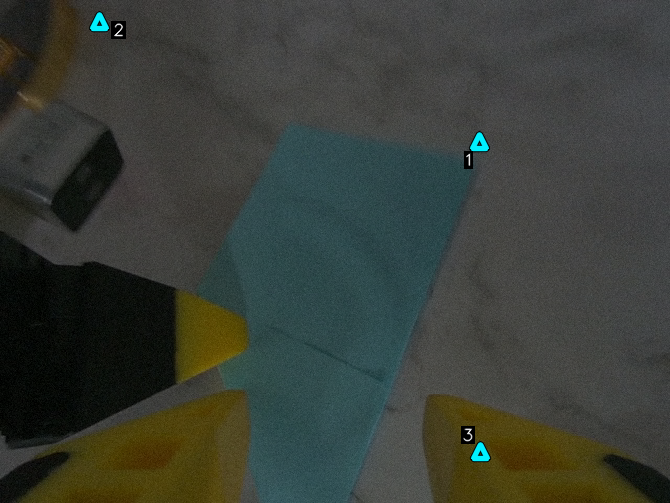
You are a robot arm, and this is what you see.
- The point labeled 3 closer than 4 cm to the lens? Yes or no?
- No
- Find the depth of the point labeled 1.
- 17.4 cm
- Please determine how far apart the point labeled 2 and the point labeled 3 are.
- 43.9 cm
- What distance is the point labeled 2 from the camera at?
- 35.7 cm
